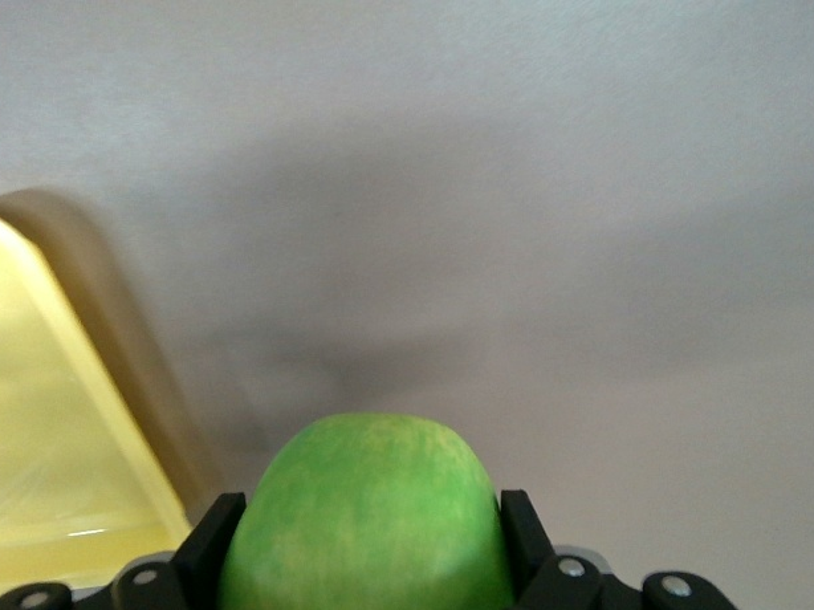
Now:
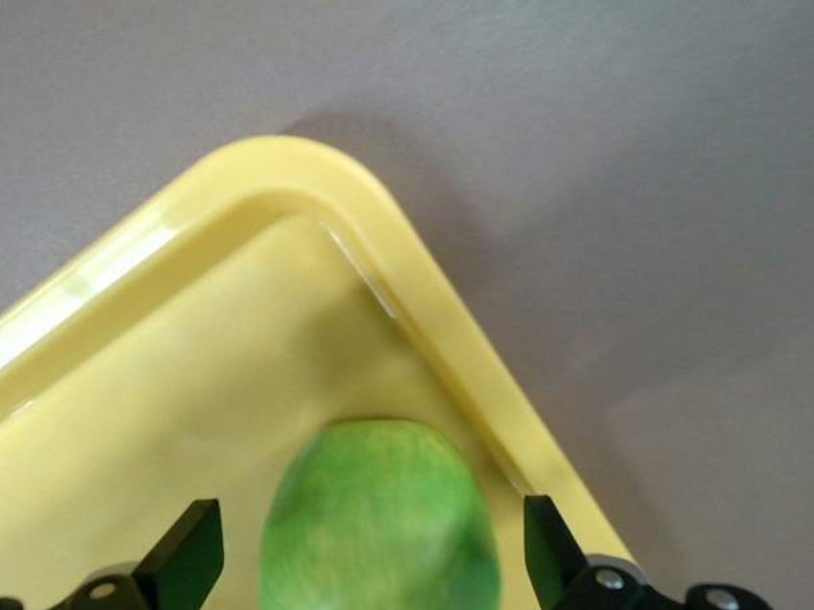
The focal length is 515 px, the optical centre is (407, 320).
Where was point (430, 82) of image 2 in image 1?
[102, 194]
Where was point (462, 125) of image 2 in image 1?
[119, 222]
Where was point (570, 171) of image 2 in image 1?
[180, 268]
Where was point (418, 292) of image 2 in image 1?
[48, 308]
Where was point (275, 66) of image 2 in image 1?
[13, 153]
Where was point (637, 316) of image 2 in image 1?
[215, 358]
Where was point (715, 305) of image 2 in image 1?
[262, 369]
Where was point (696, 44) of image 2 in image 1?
[255, 227]
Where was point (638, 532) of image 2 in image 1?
[213, 482]
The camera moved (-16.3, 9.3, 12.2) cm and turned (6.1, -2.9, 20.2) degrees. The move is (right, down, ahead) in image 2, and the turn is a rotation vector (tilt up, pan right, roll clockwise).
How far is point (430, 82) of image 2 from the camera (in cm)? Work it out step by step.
In image 1: (102, 194)
Lens distortion: small
Without the rotation = (102, 194) rotated by (-6.1, 2.9, -20.2) degrees = (124, 356)
Disparity in x = 124 − 430 = -306 px
Pixels from centre = 124 − 407 = -283 px
Depth = (focal length × move right − pixels from centre × move ahead) ÷ disparity = (515 × (-16.3) − (-283) × 12.2) ÷ (-306) = (-8394.5 − (-3452.6)) ÷ (-306) = -4941.9 ÷ (-306) = 16.1 cm
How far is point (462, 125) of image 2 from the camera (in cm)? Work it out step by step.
In image 1: (119, 222)
Lens distortion: small
Without the rotation = (119, 222) rotated by (-6.1, 2.9, -20.2) degrees = (147, 376)
Disparity in x = 147 − 462 = -315 px
Pixels from centre = 147 − 407 = -260 px
Depth = (focal length × move right − pixels from centre × move ahead) ÷ disparity = (515 × (-16.3) − (-260) × 12.2) ÷ (-315) = (-8394.5 − (-3172)) ÷ (-315) = -5222.5 ÷ (-315) = 16.6 cm
